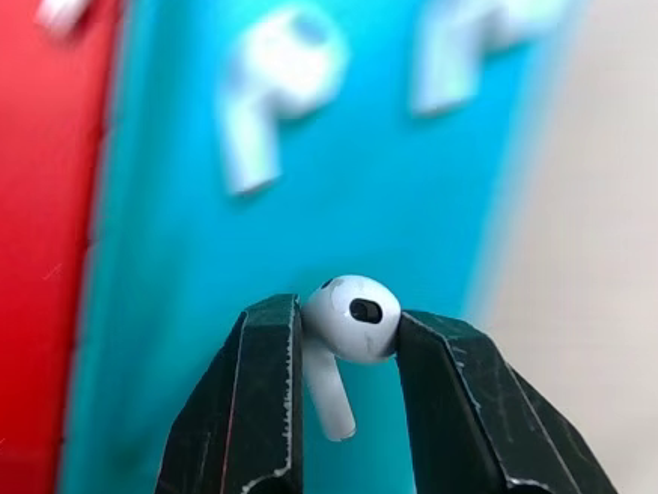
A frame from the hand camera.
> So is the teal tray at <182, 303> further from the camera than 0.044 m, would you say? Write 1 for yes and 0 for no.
1
